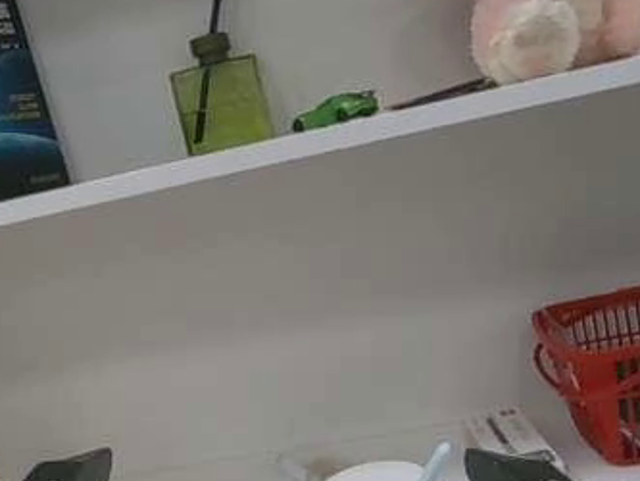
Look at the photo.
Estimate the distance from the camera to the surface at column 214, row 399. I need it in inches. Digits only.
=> 32.7
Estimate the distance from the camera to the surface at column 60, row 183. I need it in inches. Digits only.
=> 28.6
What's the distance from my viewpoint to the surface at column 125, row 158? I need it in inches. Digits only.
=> 30.0
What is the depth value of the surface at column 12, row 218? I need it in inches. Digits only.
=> 20.0
